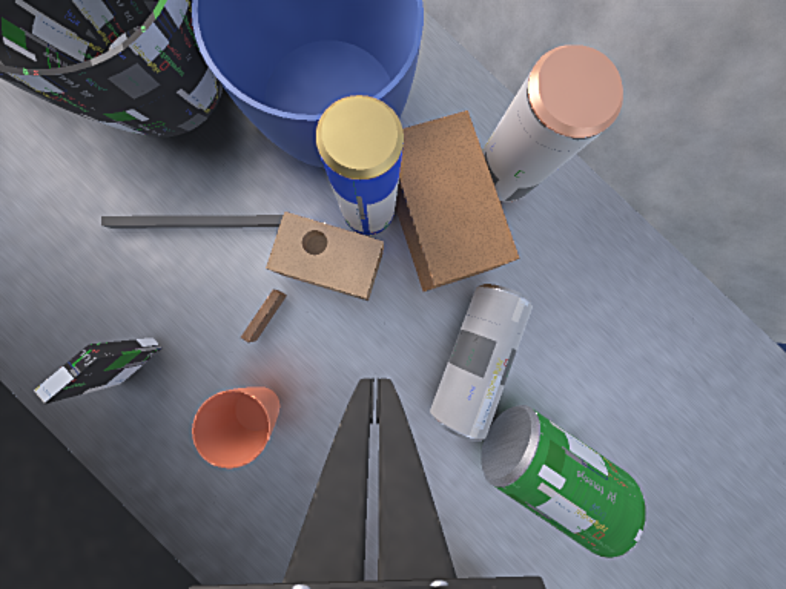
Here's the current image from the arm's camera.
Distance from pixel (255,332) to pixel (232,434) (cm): 9 centimetres
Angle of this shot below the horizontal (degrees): 85°
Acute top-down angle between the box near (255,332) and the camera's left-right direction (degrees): 58°
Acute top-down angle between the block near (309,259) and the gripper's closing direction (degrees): 15°
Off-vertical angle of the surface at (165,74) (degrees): 8°
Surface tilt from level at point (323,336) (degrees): 0°
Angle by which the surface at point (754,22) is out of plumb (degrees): 0°
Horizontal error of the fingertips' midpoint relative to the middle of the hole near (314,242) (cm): 11 centimetres
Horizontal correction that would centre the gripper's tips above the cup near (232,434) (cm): 13 centimetres
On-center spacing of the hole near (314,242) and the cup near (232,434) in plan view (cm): 16 centimetres
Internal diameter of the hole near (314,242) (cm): 2 centimetres
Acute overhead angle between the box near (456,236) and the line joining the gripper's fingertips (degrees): 71°
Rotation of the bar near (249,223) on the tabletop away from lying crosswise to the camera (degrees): 1°
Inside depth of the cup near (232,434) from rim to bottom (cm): 5 centimetres
